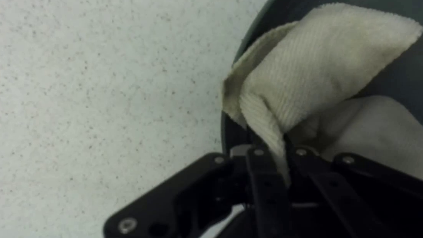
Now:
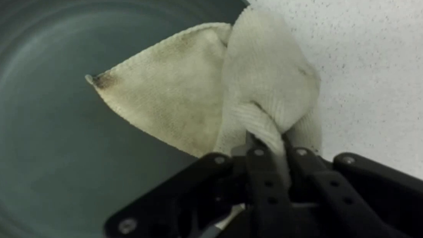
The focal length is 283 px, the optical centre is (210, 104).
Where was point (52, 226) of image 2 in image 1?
hidden
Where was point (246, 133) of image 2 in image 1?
moved
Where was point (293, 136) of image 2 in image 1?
moved
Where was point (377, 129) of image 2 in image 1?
out of view
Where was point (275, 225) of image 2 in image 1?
on the gripper
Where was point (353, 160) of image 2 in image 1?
on the gripper
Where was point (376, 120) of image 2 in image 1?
out of view
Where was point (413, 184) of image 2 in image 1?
on the gripper
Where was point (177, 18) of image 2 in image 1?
out of view
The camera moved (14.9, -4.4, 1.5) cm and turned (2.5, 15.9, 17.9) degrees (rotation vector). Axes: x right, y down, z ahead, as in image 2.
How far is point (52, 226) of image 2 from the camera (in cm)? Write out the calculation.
Same point in image 1: hidden, so can't triangulate
Depth ≈ 21.3 cm
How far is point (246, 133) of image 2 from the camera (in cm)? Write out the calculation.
Same point in image 1: it moved, so can't triangulate
Depth ≈ 15.6 cm
